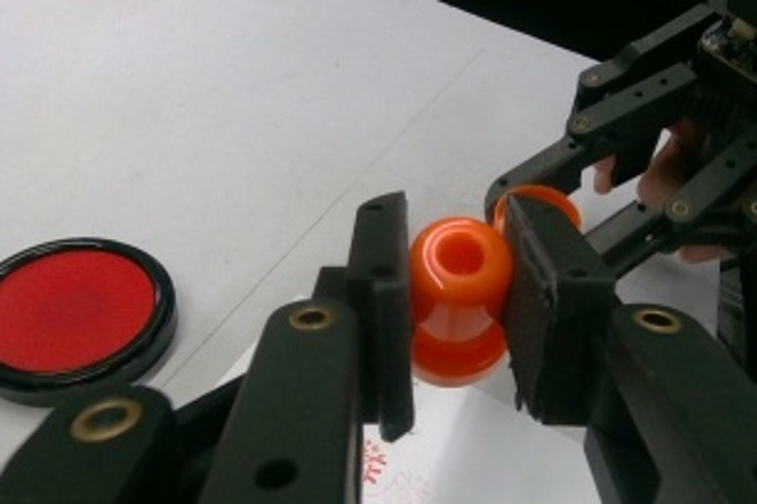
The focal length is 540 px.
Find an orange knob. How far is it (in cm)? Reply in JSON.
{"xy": [458, 250], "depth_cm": 10.1}
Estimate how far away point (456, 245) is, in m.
0.10
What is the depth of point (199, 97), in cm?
30.7
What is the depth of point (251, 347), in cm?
21.0
